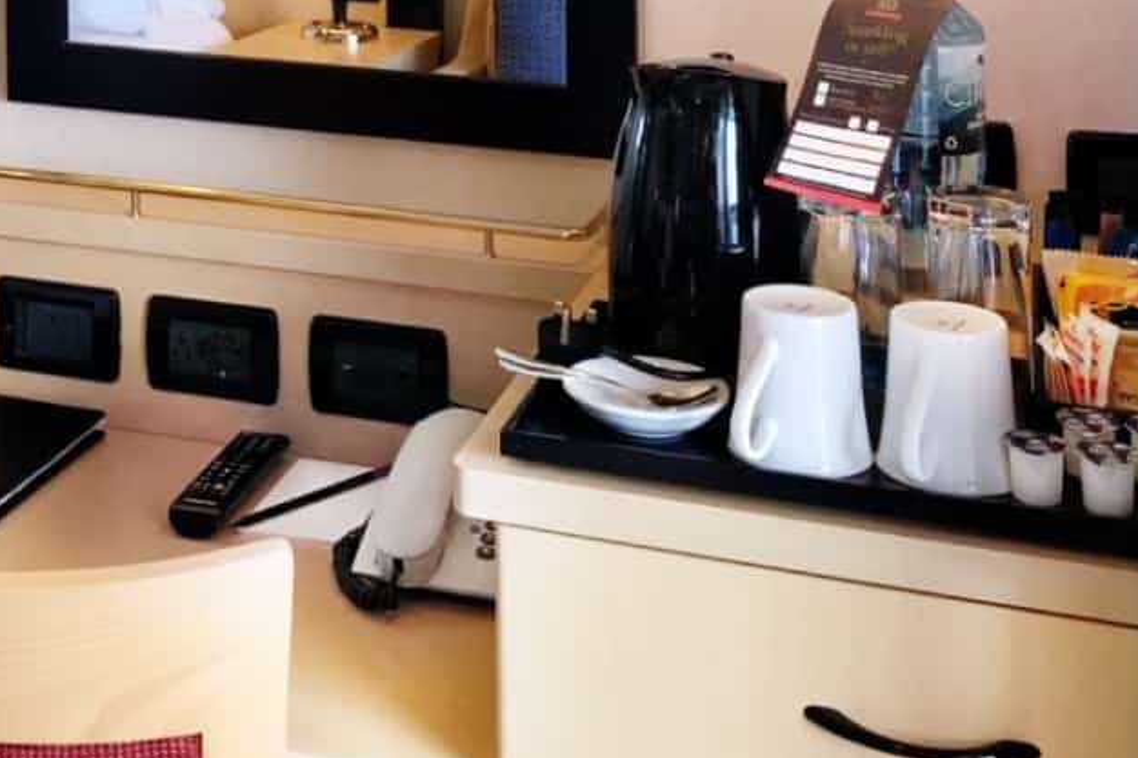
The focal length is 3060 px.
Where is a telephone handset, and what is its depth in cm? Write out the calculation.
Pixel: (420, 526)
Edges: (393, 608), (459, 408)
Apparent size = √((459 − 393)² + (608 − 408)²) = 211 px
True size ≈ 13.9 cm
Distance from the camera = focal length × true size ÷ apparent size = 3060 × 13.9 ÷ 211 = 201.6 cm
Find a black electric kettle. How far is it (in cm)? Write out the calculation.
Pixel: (698, 209)
Edges: (680, 359), (713, 57)
Apparent size = √((713 − 680)² + (359 − 57)²) = 304 px
True size ≈ 18.4 cm
Distance from the camera = focal length × true size ÷ apparent size = 3060 × 18.4 ÷ 304 = 185.2 cm
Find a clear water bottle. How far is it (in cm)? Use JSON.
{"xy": [938, 93], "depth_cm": 186.9}
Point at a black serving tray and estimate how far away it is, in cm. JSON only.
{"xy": [858, 493], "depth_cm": 171.1}
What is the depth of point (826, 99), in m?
1.797
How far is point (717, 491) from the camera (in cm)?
174.4
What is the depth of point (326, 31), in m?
2.254
